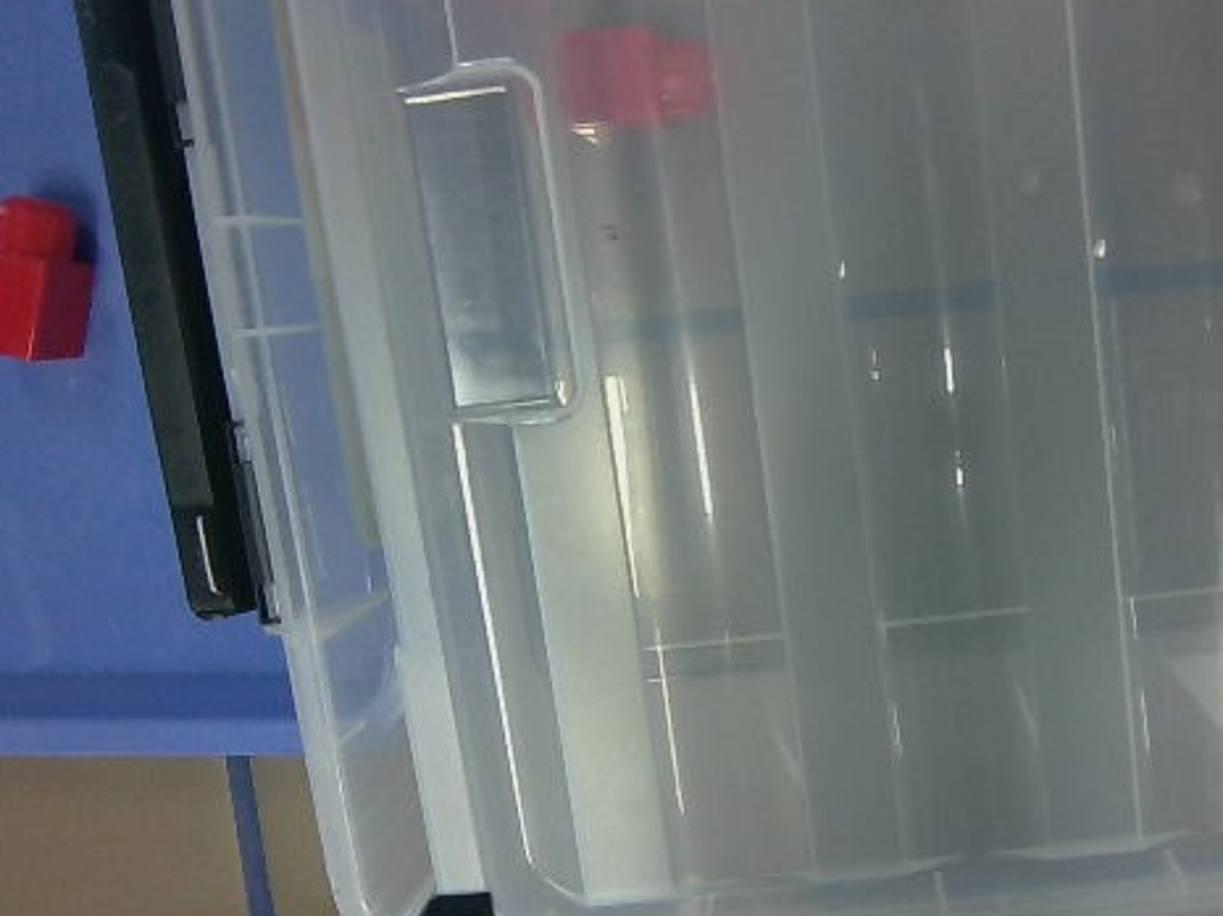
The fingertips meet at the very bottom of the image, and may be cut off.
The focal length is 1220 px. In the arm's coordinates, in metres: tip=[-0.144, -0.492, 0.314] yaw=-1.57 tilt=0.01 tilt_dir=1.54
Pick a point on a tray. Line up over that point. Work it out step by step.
Tray: pixel (24, 604)
Going straight down, the gripper lands at: (812, 530)
Gap right in the image ≈ -0.313 m
Gap up in the image ≈ -0.023 m
Image right, in the arm's axes = (cos(yaw), sin(yaw)) = (cos(-1.57), sin(-1.57)) = (0.001, -1.000)
Image up, in the arm's axes = (-sin(yaw), cos(yaw)) = (1.000, 0.001)
Move = gap right × image right + gap up × image up = -0.313 × (0.001, -1.000) + (-0.023) × (1.000, 0.001) = (-0.023, 0.313) m
New position = tip + move = (-0.144, -0.492) + (-0.023, 0.313) = (-0.167, -0.179) m
Length of the move = √((-0.023)² + 0.313²) = 0.314 m
Already lined up (within 0.02 m)? 0.314 ≥ 0.02, so no
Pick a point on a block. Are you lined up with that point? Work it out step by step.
Block: pixel (24, 280)
Going straight down, the gripper lands at: (812, 530)
Gap right in the image ≈ -0.281 m
Gap up in the image ≈ 0.103 m
Image right, in the arm's axes = (cos(yaw), sin(yaw)) = (cos(-1.57), sin(-1.57)) = (0.001, -1.000)
Image up, in the arm's axes = (-sin(yaw), cos(yaw)) = (1.000, 0.001)
Move = gap right × image right + gap up × image up = -0.281 × (0.001, -1.000) + 0.103 × (1.000, 0.001) = (0.103, 0.281) m
New position = tip + move = (-0.144, -0.492) + (0.103, 0.281) = (-0.041, -0.211) m
Length of the move = √(0.103² + 0.281²) = 0.299 m
Lined up (within 0.02 m)? 0.299 ≥ 0.02, so no
